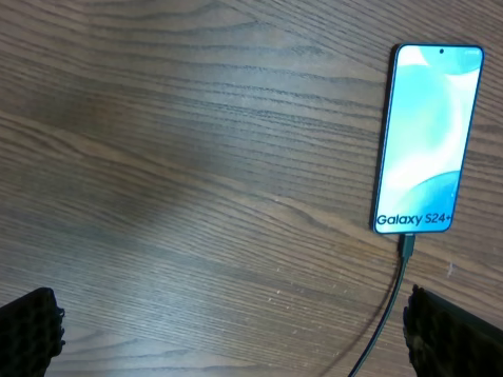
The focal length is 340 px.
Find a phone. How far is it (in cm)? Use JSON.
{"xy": [436, 76], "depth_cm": 27.0}
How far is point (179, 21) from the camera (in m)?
0.244
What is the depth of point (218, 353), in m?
0.321
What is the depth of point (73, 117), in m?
0.251
